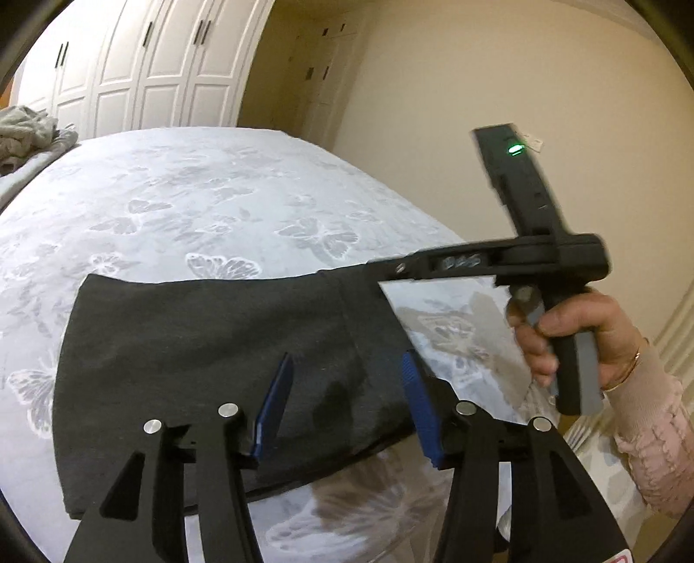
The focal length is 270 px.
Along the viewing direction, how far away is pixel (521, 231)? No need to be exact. 6 inches.
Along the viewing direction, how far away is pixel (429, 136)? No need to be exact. 71 inches.
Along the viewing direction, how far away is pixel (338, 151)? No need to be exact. 110 inches.
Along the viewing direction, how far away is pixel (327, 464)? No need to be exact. 6 inches.
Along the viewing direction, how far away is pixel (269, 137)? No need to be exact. 45 inches.
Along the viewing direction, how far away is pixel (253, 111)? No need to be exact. 132 inches.
